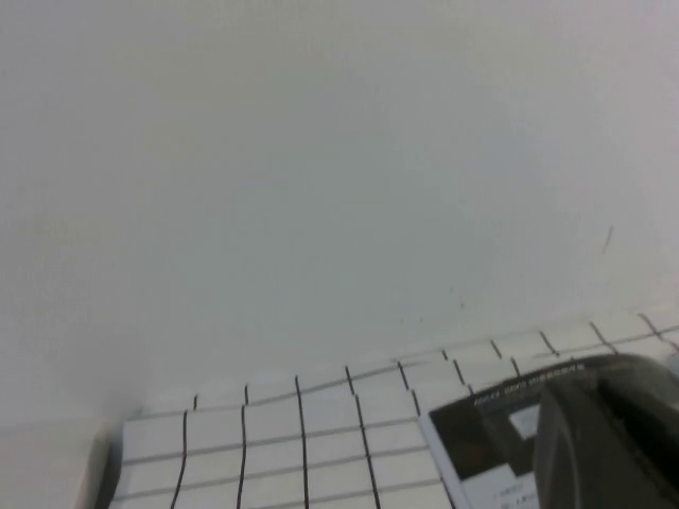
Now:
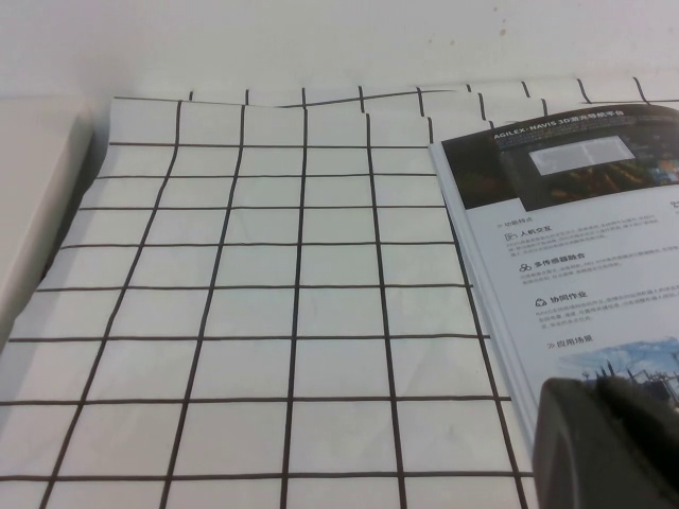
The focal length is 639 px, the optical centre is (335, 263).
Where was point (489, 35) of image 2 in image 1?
[452, 308]
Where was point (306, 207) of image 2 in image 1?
[310, 501]
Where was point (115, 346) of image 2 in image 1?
out of view
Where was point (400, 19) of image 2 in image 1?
[372, 307]
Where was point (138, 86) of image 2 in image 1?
[147, 399]
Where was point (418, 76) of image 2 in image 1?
[397, 349]
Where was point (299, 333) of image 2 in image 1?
out of view
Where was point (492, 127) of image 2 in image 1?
[472, 393]
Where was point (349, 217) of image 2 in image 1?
[352, 505]
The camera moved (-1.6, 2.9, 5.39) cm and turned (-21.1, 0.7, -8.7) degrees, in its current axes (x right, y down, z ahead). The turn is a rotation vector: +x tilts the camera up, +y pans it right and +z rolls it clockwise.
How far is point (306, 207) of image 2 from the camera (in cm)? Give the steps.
In image 1: (310, 501)
Lens distortion: small
Without the rotation = (310, 501) rotated by (21.1, -0.7, 8.7) degrees = (288, 250)
Shift in y = 250 - 207 = 43 px
Pixels from centre = 250 - 263 = -13 px
Depth = (focal length * move down - pixels from centre * move ahead) / shift = (639 * 2.9 - (-13) * 5.39) / 43 = (1853.1 - (-70.07)) / 43 = 1923.17 / 43 = 44.7 cm
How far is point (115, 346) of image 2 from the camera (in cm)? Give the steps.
In image 1: out of view, so can't triangulate
Estimated depth ~ 34.8 cm
